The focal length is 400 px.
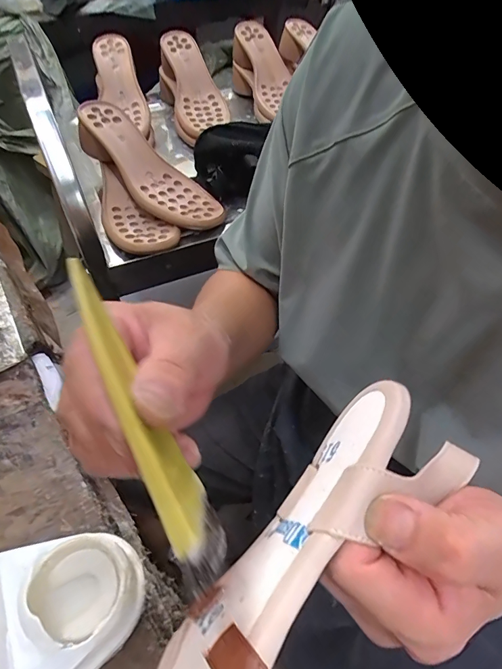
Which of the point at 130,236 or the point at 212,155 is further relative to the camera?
the point at 212,155

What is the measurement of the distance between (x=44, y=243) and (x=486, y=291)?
4.551ft

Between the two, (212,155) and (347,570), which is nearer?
(347,570)

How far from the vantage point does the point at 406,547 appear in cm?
14.0

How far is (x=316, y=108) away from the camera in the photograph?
0.909 feet

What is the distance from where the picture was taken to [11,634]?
25.6cm

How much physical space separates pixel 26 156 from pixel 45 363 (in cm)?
117.5

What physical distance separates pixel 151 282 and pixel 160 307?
0.35 meters

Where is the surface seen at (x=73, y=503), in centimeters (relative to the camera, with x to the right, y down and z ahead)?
(-15.5, 14.7, 34.5)

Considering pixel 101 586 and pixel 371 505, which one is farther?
pixel 101 586

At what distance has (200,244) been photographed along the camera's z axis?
20.70 inches

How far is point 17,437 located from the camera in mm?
382

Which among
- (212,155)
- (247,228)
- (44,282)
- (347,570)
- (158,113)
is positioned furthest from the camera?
(44,282)

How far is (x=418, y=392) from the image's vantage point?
310mm

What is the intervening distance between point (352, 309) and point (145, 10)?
1646mm

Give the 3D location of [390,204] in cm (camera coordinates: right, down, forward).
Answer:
(9.2, -8.6, 26.0)

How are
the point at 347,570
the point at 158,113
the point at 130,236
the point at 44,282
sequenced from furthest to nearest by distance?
1. the point at 44,282
2. the point at 158,113
3. the point at 130,236
4. the point at 347,570

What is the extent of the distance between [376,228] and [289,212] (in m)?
0.08

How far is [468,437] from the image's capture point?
0.29m

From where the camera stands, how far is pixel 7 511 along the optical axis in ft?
1.12

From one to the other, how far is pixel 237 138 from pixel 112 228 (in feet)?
0.76

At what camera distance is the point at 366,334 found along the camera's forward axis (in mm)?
321

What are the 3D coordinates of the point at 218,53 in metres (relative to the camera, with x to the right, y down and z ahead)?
(-0.140, -1.227, 1.725)
